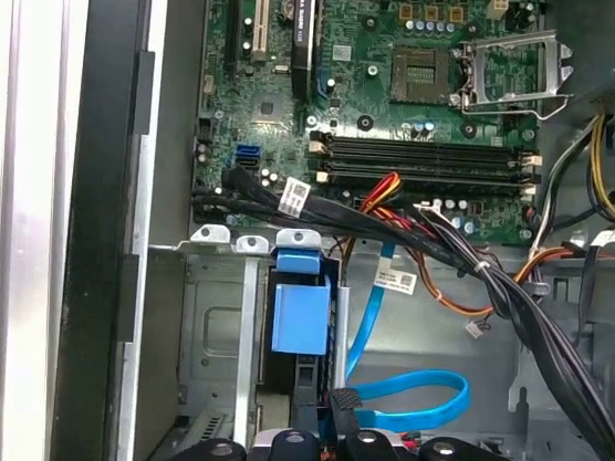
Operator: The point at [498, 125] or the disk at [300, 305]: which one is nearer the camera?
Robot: It looks like the disk at [300, 305] is nearer.
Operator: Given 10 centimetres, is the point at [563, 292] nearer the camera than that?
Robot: No
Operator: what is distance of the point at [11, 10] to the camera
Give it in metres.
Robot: I'd say 0.334 metres.
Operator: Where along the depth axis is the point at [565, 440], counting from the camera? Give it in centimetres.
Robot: 27.4 centimetres from the camera.
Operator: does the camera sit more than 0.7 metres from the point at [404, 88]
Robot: No
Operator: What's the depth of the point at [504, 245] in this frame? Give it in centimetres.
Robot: It's roughly 32.1 centimetres from the lens.
